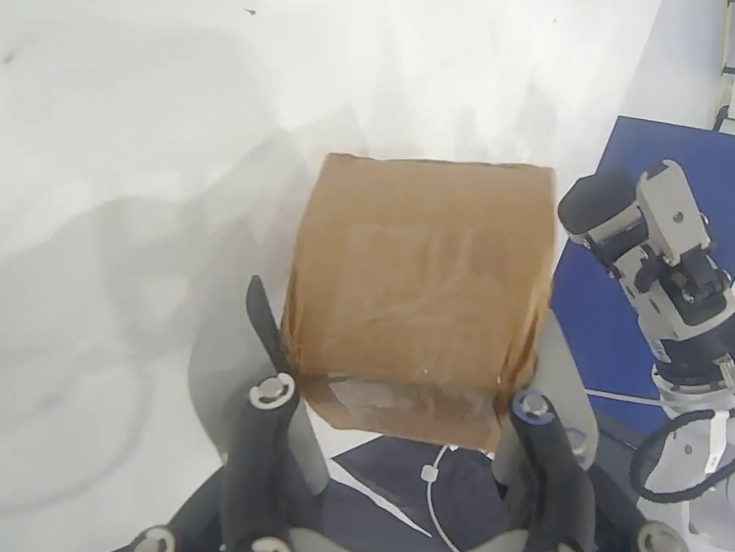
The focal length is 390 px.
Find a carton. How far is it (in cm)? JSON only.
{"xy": [416, 276], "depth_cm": 10.3}
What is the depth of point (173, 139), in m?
0.13
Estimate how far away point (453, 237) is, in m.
0.11
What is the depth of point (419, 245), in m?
0.10
